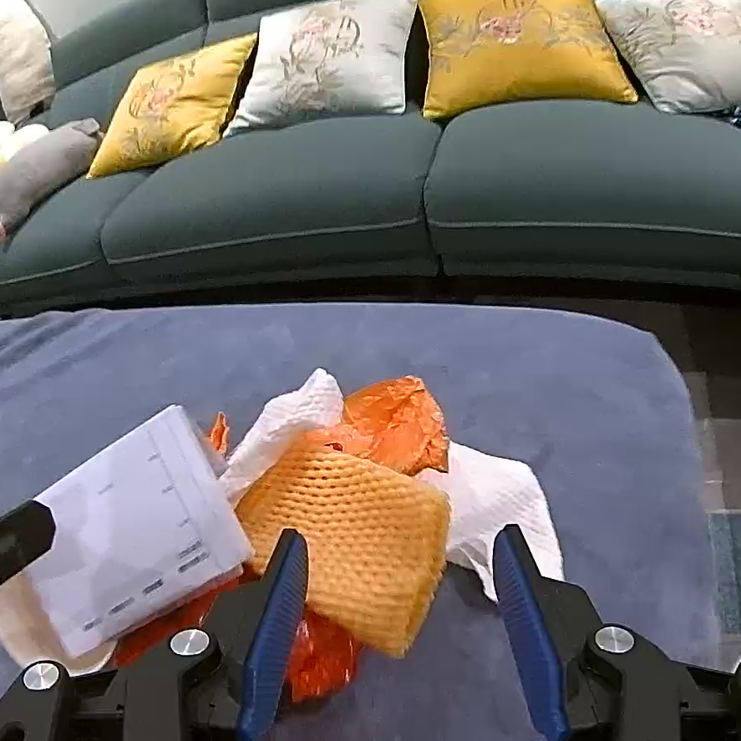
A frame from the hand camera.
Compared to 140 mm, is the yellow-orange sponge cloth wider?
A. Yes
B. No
B. No
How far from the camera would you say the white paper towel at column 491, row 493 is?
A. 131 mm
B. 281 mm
B. 281 mm
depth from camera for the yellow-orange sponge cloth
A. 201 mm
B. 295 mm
A. 201 mm
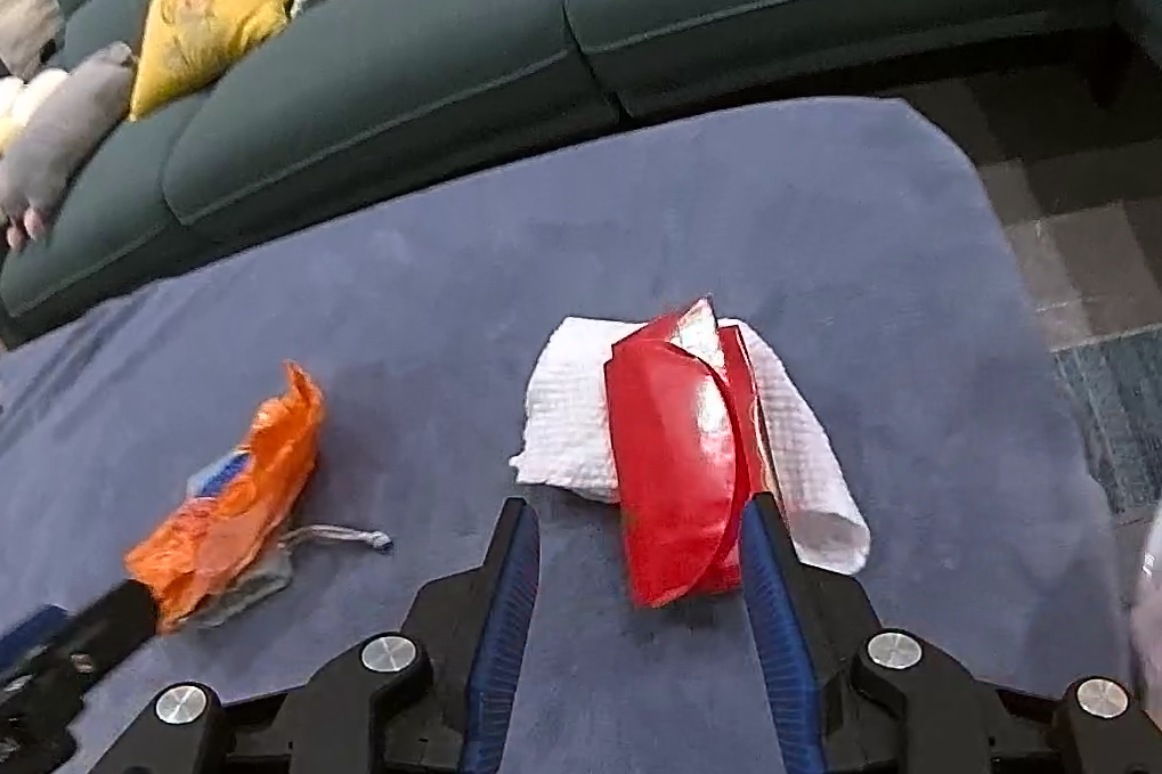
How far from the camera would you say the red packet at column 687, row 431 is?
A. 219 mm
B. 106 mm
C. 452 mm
A. 219 mm
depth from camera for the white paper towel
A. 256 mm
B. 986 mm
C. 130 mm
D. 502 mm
A. 256 mm
